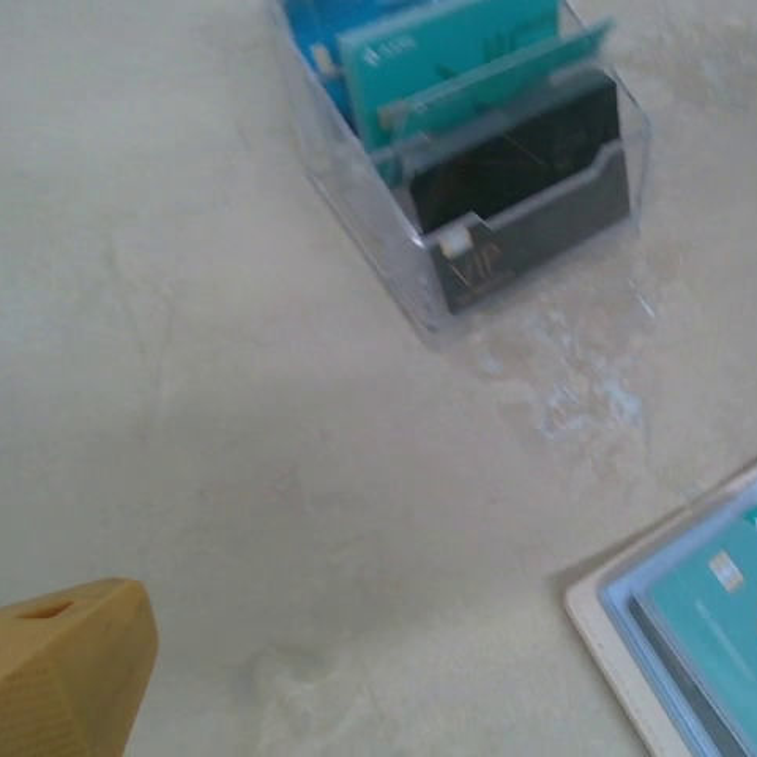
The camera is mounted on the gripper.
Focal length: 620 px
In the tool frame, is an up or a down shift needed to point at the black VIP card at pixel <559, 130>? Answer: In the tool frame, the vertical direction toward the black VIP card at pixel <559, 130> is up.
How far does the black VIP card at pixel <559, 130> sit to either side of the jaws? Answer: From here, 1.5 in to the right.
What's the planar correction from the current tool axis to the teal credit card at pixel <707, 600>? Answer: Shift it 3.3 in to the right and 3.2 in down.
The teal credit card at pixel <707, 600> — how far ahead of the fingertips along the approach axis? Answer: Roughly 3.1 in.
